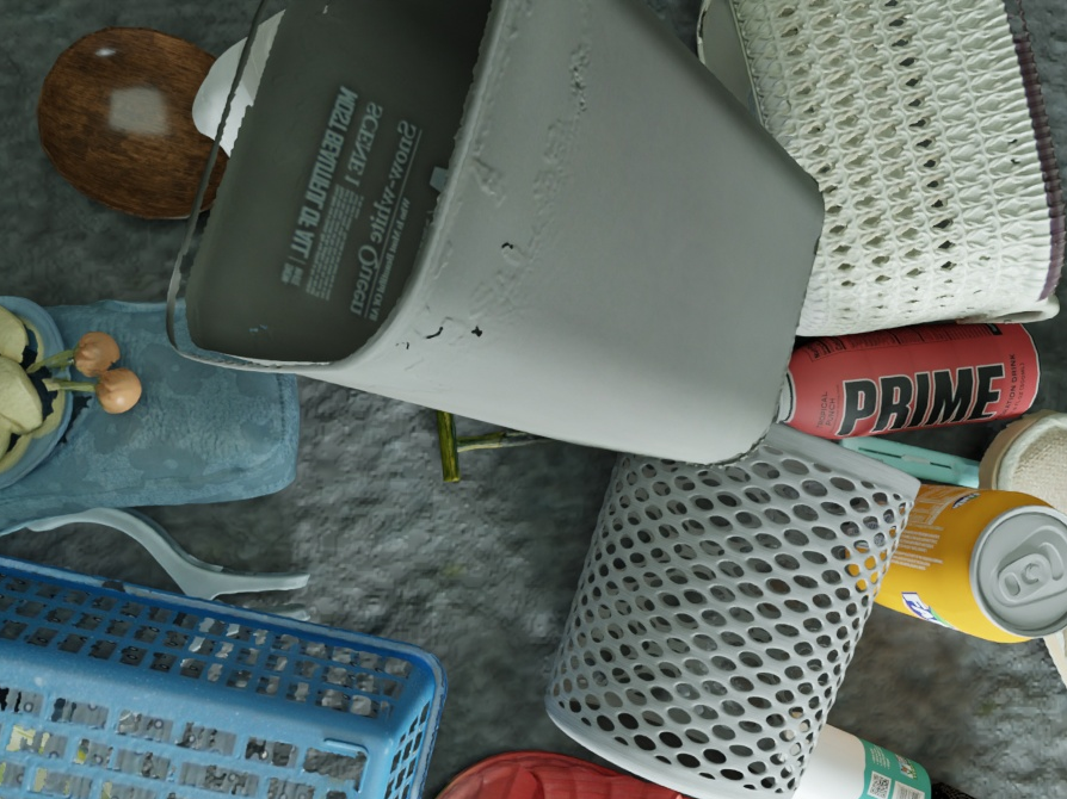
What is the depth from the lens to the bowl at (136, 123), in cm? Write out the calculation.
Opposite edges: (135, 27), (135, 216)
Actual size across the line of sight ≈ 10.6 cm
Size in the image = 216 − 27 = 189 px
Focal length ≈ 1100 px
Depth = focal length × actual size ÷ size in the image = 1100 × 10.6 ÷ 189 = 61.7 cm
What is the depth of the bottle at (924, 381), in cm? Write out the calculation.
Opposite edges: (781, 394), (1038, 362)
Actual size across the line of sight ≈ 15.4 cm
Size in the image = √((1038 − 781)² + (394 − 362)²) = 259 px
Depth = focal length × actual size ÷ size in the image = 1100 × 15.4 ÷ 259 = 65.4 cm
